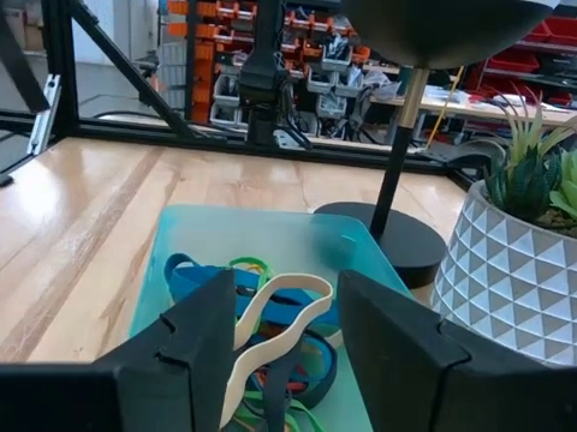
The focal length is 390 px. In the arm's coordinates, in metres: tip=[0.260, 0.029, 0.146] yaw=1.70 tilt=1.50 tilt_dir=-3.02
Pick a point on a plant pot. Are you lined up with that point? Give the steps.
Plant pot: pixel (531, 283)
Spot straight below the gripper: below the picture
Offset right in the picture ~ 0.184 m
Offset up in the picture ~ 0.123 m
Picture right, in the arm's axes = (cos(yaw), sin(yaw)) = (cos(1.70), sin(1.70)) = (-0.129, 0.992)
Picture up, in the arm's axes = (-sin(yaw), cos(yaw)) = (-0.992, -0.129)
Move = offset right * picture right + offset up * picture up = 0.184 * (-0.129, 0.992) + 0.123 * (-0.992, -0.129) = (-0.146, 0.167) m
New position = tip + move = (0.260, 0.029) + (-0.146, 0.167) = (0.114, 0.196) m
Distance to move = sqrt((-0.146)**2 + 0.167**2) = 0.222 m
Lined up (within 0.02 m)? 0.222 >= 0.02, so no
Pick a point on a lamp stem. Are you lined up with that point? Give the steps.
Lamp stem: pixel (417, 83)
Spot straight below the gripper: below the picture
Offset right in the picture ~ 0.148 m
Offset up in the picture ~ 0.298 m
Picture right, in the arm's axes = (cos(yaw), sin(yaw)) = (cos(1.70), sin(1.70)) = (-0.129, 0.992)
Picture up, in the arm's axes = (-sin(yaw), cos(yaw)) = (-0.992, -0.129)
Move = offset right * picture right + offset up * picture up = 0.148 * (-0.129, 0.992) + 0.298 * (-0.992, -0.129) = (-0.315, 0.108) m
New position = tip + move = (0.260, 0.029) + (-0.315, 0.108) = (-0.055, 0.137) m
Distance to move = sqrt((-0.315)**2 + 0.108**2) = 0.333 m
Lined up (within 0.02 m)? 0.333 >= 0.02, so no
